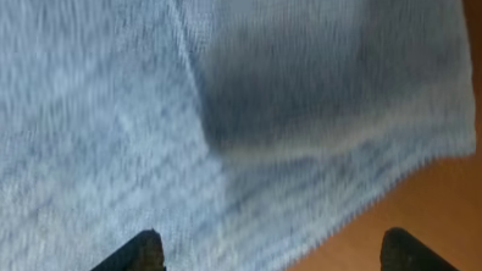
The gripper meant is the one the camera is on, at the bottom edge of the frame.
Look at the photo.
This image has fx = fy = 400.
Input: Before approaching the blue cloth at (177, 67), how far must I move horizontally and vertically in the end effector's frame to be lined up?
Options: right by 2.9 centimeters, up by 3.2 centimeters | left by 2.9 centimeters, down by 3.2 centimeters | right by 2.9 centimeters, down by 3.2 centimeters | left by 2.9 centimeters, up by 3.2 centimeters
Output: left by 2.9 centimeters, up by 3.2 centimeters
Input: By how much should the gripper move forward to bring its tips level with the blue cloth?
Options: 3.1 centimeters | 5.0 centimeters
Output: 5.0 centimeters
